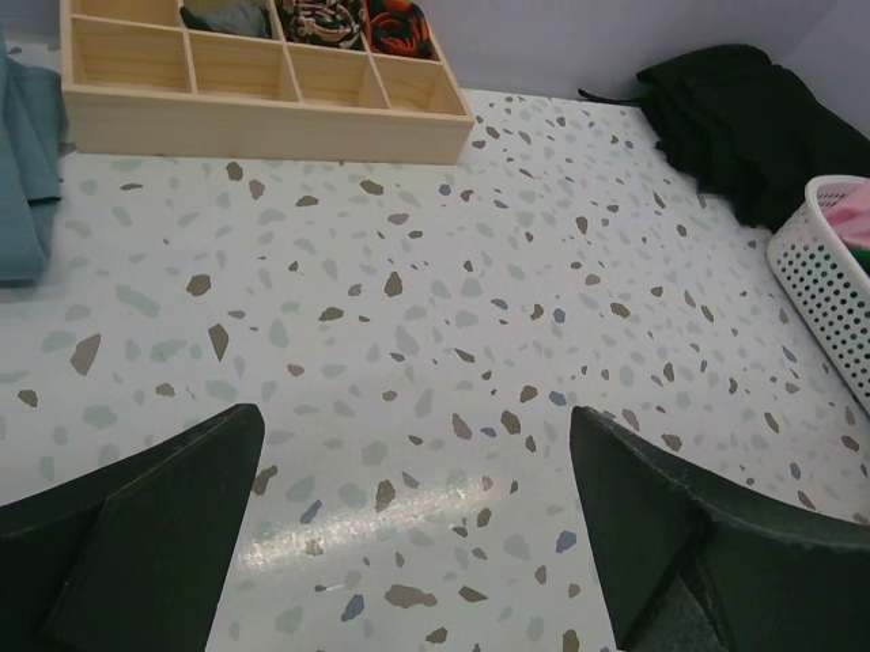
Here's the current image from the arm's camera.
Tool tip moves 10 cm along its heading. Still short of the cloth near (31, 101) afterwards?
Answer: yes
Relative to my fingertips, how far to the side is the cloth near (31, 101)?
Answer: left 27.4 cm
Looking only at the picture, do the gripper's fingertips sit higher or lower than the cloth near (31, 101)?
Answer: lower
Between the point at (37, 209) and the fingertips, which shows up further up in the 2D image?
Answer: the point at (37, 209)
